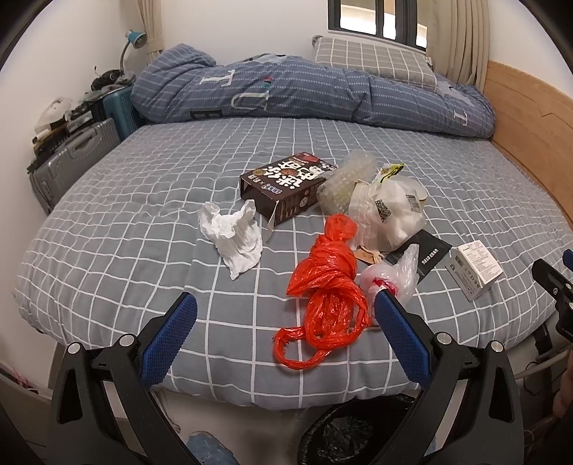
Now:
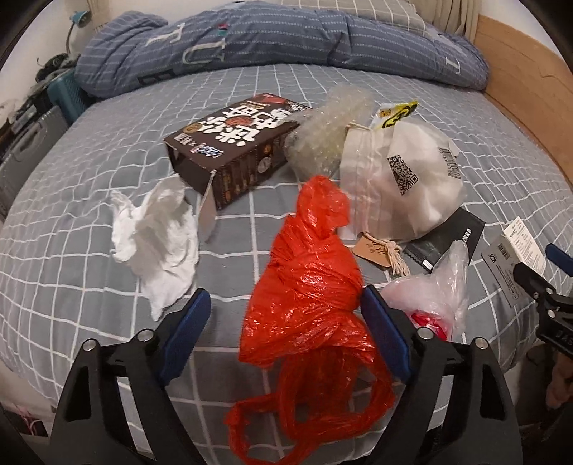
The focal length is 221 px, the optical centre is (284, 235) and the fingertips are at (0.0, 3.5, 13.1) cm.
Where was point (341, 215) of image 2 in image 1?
[349, 234]
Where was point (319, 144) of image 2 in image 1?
[337, 192]
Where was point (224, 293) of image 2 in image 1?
[276, 270]
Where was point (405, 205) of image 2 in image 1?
[384, 229]
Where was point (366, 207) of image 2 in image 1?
[362, 231]
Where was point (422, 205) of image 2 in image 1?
[394, 228]
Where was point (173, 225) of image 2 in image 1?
[249, 229]
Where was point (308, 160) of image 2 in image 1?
[330, 201]
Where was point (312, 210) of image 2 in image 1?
[332, 231]
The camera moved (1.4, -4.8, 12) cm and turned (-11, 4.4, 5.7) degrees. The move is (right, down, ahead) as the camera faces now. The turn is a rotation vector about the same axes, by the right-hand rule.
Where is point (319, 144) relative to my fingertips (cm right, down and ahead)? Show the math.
In image 1: (337, 192)
Lens distortion: small
With the camera's turn undone = (337, 192) rotated by (11, -4.4, -5.7) degrees = (315, 142)
Shift in x = 315 - 319 = -4 px, too small to triangulate
Depth ≈ 17.8 cm
Right of the camera ≈ 3.0 cm
Down from the camera ≈ -7.9 cm
Offset = (right, down, depth) - fingertips = (3.0, -7.9, 17.8) - (0.0, 3.5, 13.1) = (3.0, -11.4, 4.7) cm
Between the fingers? no
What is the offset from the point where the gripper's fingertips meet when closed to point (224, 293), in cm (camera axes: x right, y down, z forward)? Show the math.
In image 1: (276, 270)
Lens distortion: small
With the camera's turn undone = (276, 270) rotated by (11, -4.4, -5.7) degrees = (260, 229)
Shift in y = 229 - 293 = -64 px
Pixels from centre = 229 - 235 = -6 px
Depth = (focal length · move down - pixels from centre · move ahead) / shift = (221 · (-4.8) - (-6) · 12) / (-64) = (-1060.8 - (-72)) / (-64) = -988.8 / (-64) = 15.4 cm
Right of the camera ≈ -4.4 cm
Down from the camera ≈ 4.3 cm
Offset = (right, down, depth) - fingertips = (-4.4, 4.3, 15.4) - (0.0, 3.5, 13.1) = (-4.4, 0.8, 2.3) cm
Between the fingers? no
